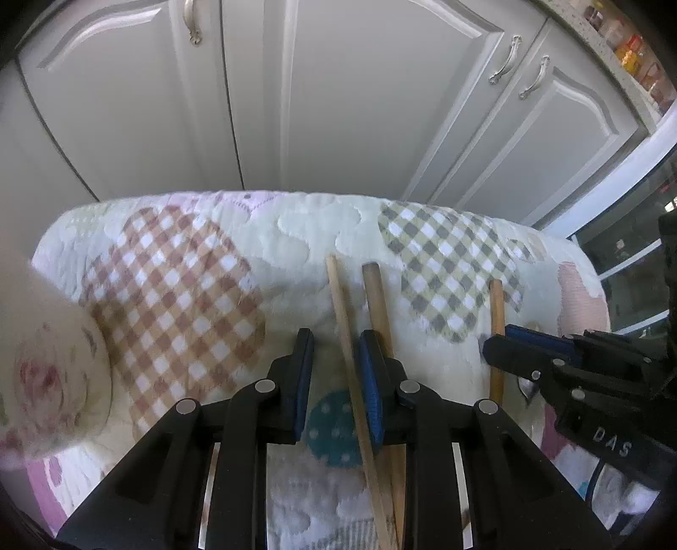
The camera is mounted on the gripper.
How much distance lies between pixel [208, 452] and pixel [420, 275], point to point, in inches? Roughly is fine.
It's about 5 in.
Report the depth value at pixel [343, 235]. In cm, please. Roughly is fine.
About 15 cm from the camera.
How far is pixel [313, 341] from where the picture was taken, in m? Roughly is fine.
Somewhere near 0.12 m.
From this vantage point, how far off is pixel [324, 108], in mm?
About 360 mm.
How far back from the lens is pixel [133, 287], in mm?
That's 117 mm.
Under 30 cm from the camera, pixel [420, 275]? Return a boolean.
true
